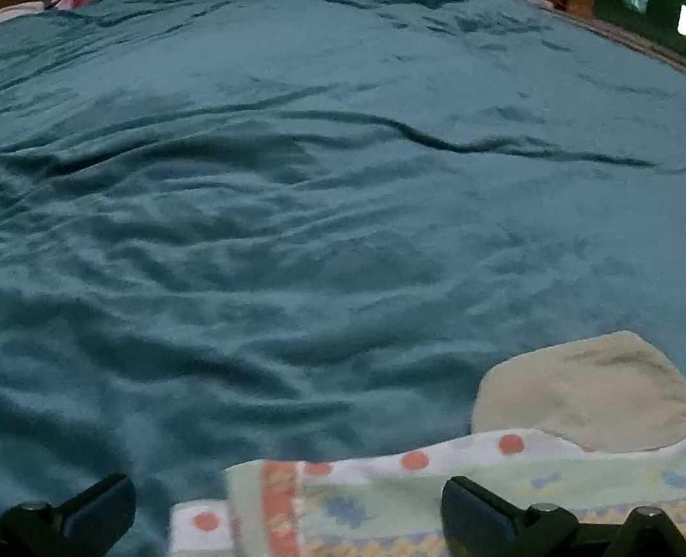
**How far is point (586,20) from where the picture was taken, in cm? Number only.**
182.6

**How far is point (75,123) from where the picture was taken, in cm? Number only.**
48.0

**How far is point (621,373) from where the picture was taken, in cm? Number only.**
19.8

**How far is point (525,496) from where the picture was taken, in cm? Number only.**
14.3

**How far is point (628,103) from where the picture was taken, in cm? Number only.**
64.4

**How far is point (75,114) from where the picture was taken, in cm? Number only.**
50.5

